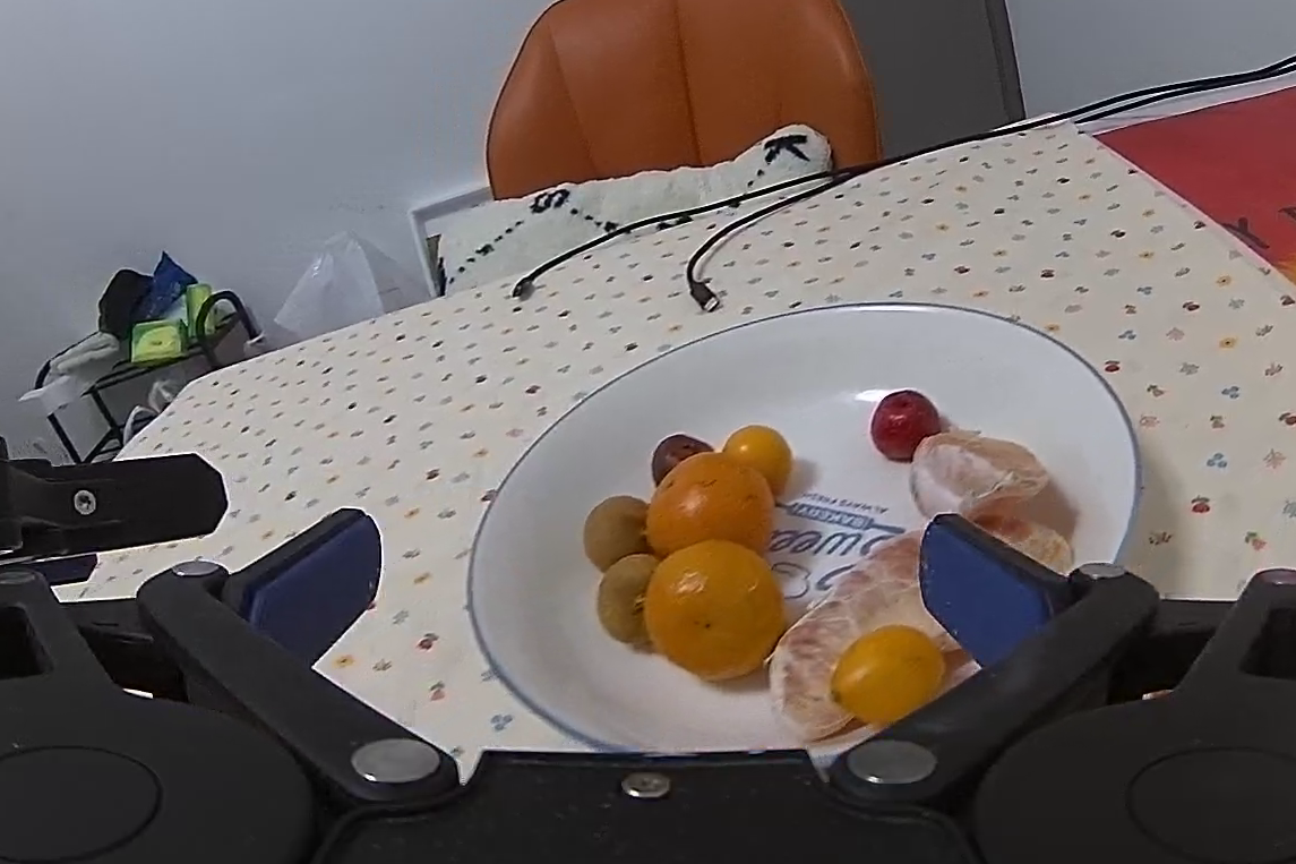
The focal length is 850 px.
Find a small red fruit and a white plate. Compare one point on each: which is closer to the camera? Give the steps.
Small red fruit: pixel (901, 408), depth: about 28.9 cm
White plate: pixel (813, 371), depth: about 33.1 cm
Compare the depths: 28.9 < 33.1
Closer: small red fruit
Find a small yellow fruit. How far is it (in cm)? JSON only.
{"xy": [894, 668], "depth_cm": 18.0}
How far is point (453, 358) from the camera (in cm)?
51.6
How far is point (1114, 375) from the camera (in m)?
0.300
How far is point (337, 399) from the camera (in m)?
0.512
